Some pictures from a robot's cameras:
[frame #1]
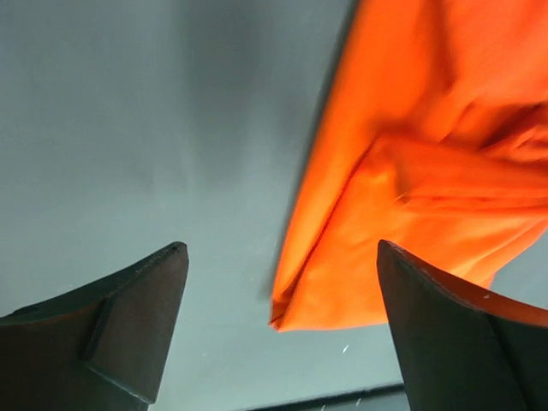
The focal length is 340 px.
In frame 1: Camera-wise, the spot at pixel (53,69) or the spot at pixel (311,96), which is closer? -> The spot at pixel (53,69).
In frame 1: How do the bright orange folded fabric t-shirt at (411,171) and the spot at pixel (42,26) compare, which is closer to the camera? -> The spot at pixel (42,26).
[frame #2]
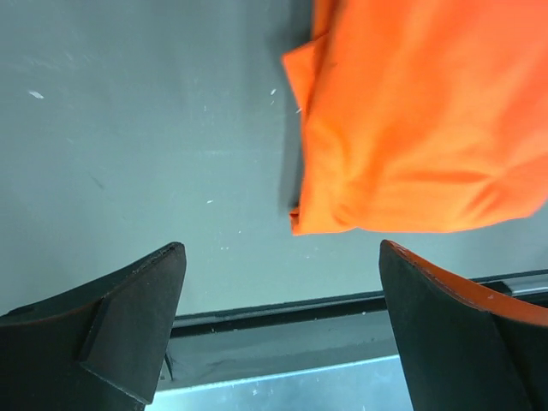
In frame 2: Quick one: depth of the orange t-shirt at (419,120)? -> 19.2 cm.
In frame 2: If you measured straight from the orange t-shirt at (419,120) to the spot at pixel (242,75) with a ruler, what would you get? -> 10.6 cm.
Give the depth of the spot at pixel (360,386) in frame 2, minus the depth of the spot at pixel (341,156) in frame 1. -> 35.7 cm.
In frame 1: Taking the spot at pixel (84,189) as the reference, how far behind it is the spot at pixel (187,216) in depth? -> 2.5 cm.
